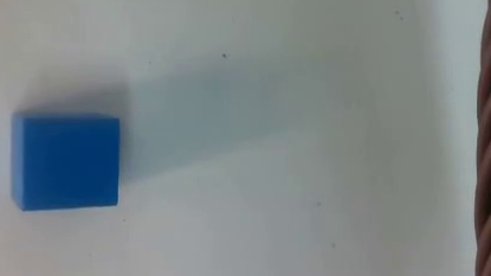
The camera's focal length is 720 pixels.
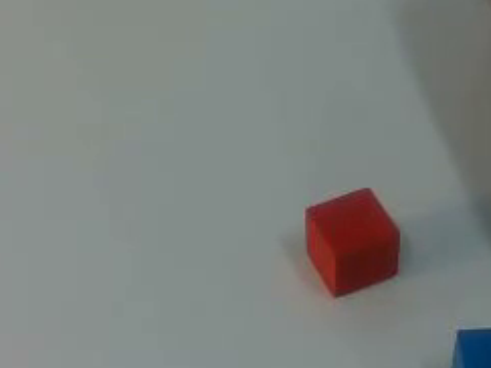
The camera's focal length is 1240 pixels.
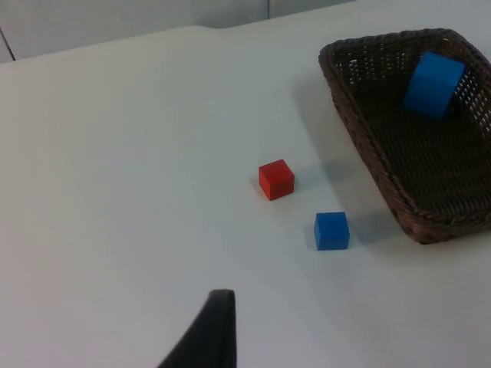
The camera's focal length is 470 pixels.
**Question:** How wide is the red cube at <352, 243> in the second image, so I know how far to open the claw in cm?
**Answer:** roughly 4.2cm

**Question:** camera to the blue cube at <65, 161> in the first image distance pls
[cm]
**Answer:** That's 22.5cm.

